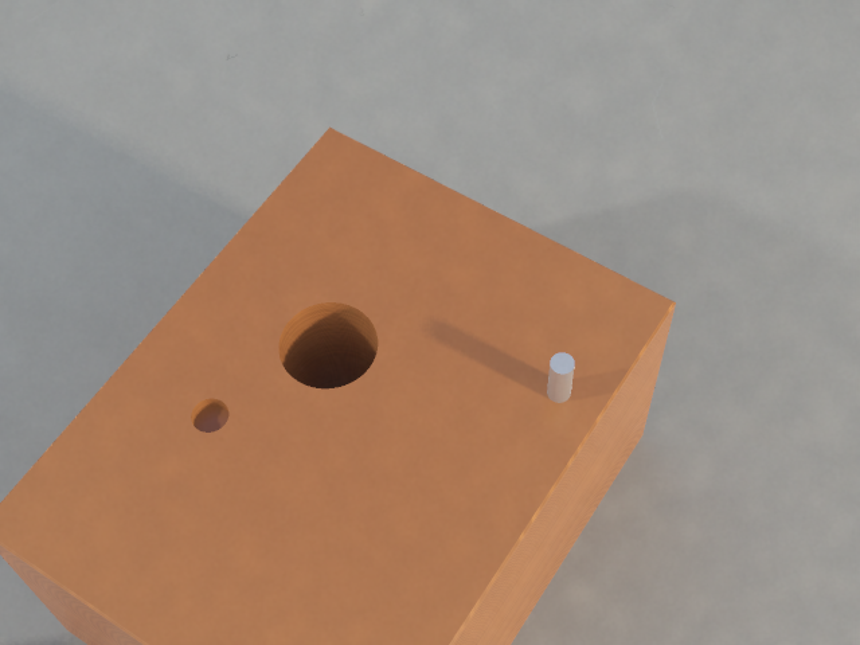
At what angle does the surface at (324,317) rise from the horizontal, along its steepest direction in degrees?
90°

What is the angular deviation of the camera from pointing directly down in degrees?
31°

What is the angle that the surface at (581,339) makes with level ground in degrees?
0°

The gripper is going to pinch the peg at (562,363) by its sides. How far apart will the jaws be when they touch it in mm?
5 mm

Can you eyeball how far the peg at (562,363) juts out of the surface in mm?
11 mm

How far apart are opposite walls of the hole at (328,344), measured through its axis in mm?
20 mm

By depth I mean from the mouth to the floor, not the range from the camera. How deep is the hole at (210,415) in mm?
3 mm

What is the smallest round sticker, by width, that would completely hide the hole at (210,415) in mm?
7 mm

